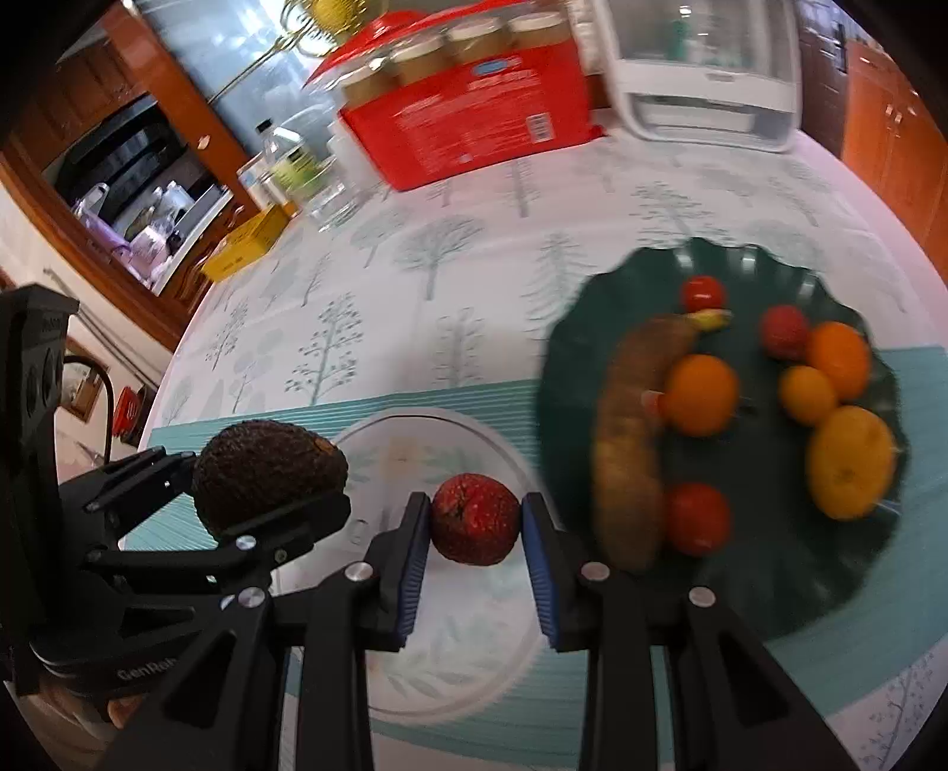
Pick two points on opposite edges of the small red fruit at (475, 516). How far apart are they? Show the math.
Physical size ~ 3.1 cm
Edges: (475, 473), (475, 566)
Size in the image = 566 - 473 = 93 px
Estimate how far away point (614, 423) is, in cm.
15.4
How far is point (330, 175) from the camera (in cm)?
38.6
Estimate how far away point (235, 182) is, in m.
0.521
